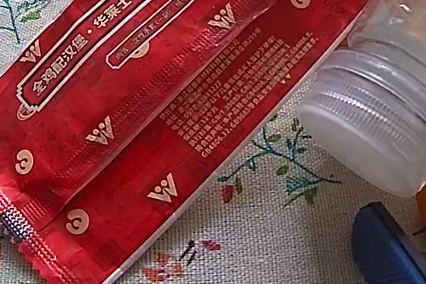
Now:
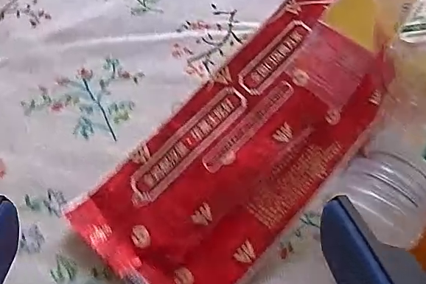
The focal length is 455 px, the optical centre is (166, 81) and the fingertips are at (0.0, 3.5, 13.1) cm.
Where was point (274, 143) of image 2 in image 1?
[209, 32]
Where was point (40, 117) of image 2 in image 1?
out of view
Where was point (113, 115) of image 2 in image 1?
[22, 15]
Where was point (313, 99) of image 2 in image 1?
out of view
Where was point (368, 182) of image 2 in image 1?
[353, 86]
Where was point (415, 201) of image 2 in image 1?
out of view
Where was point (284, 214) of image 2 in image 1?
[228, 135]
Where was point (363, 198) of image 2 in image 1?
[341, 109]
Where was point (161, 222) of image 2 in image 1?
[51, 143]
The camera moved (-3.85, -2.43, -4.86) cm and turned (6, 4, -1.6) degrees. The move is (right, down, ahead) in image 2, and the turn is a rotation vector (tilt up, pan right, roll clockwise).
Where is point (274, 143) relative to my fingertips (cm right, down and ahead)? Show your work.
Same point in image 1: (209, 32)
Lens distortion: small
With the camera's turn undone = (209, 32) rotated by (-6, -4, 1.6) degrees = (178, 81)
Shift in x = 178 − 274 = -96 px
Pixels from centre = 178 − 166 = 12 px
Depth = (focal length × move right − pixels from centre × move ahead) / shift = (455 × (-3.85) − 12 × (-4.86)) / (-96) = (-1751.75 − (-58.32)) / (-96) = -1693.43 / (-96) = 17.6 cm
Right of the camera ≈ 4.3 cm
Down from the camera ≈ 2.5 cm
Offset = (right, down, depth) − fingertips = (4.3, 2.5, 17.6) − (0.0, 3.5, 13.1) = (4.3, -1.0, 4.5) cm
Between the fingers? no
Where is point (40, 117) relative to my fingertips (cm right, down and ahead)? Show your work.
Same point in image 1: out of view, so can't triangulate
Estimated depth ≈ 19.9 cm
Right of the camera ≈ -5.7 cm
Down from the camera ≈ 1.6 cm
Offset = (right, down, depth) − fingertips = (-5.7, 1.6, 19.9) − (0.0, 3.5, 13.1) = (-5.7, -1.9, 6.8) cm
Between the fingers? no
